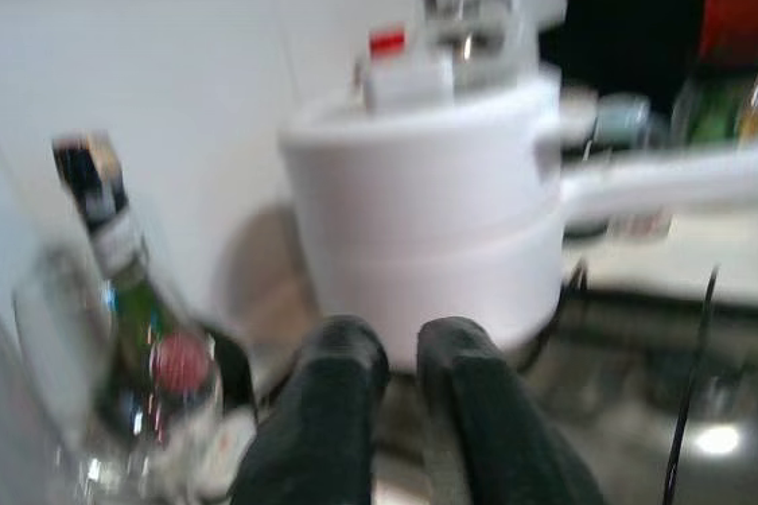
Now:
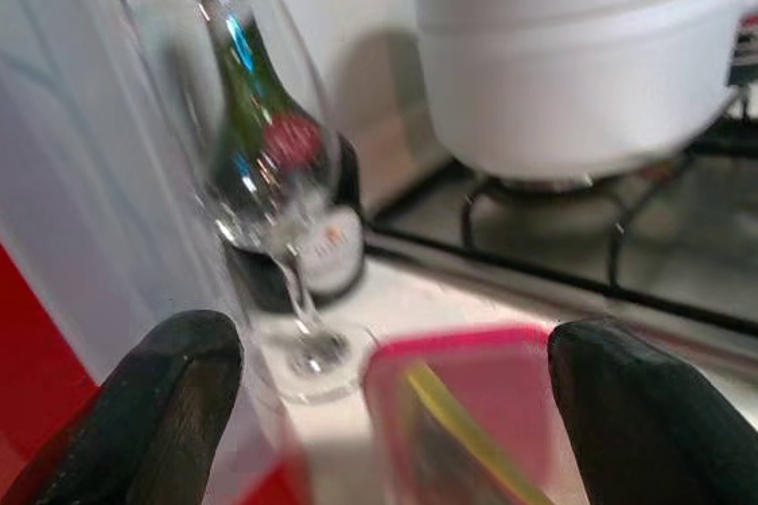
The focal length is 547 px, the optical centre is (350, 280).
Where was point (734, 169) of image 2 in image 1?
[582, 341]
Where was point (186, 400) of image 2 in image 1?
on the gripper
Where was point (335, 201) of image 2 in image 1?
[225, 411]
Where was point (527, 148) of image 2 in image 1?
[401, 348]
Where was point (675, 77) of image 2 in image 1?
[517, 293]
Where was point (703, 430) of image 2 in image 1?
on the gripper
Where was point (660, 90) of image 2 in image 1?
[506, 304]
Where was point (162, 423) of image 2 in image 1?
on the gripper
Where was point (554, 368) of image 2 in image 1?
on the gripper
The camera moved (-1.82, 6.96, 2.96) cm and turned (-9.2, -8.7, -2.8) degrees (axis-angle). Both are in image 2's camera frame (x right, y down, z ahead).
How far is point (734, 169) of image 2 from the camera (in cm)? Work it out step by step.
Same point in image 1: (582, 341)
Lens distortion: small
With the camera's turn undone = (582, 341) rotated by (9.2, 8.7, 2.8) degrees = (684, 268)
Disparity in y = 268 - 169 = 99 px
Pixels from centre = 268 - 280 = -12 px
Depth = (focal length × move down - pixels from centre × move ahead) / disparity = (547 × 6.96 - (-12) × 2.96) / 99 = (3807.12 - (-35.52)) / 99 = 3842.64 / 99 = 38.8 cm
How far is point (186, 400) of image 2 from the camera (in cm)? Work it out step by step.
Same point in image 1: it moves with the camera, so can't triangulate
Depth ≈ 7.5 cm
